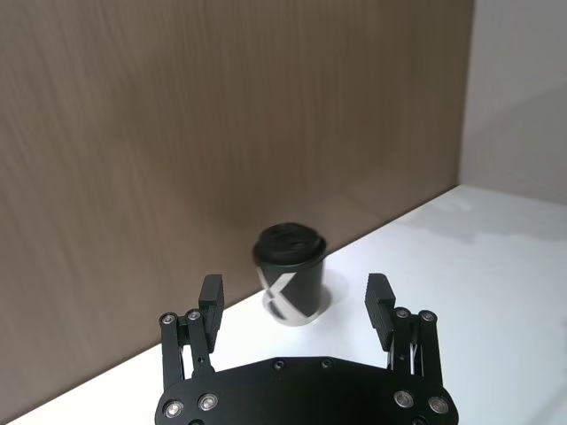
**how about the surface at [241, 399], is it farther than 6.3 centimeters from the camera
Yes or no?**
yes

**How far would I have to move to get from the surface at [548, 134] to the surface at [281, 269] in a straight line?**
~60.7 centimeters

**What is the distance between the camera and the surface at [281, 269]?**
~38.7 centimeters

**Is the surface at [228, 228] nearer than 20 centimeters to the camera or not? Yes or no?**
no

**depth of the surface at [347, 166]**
~55.8 centimeters

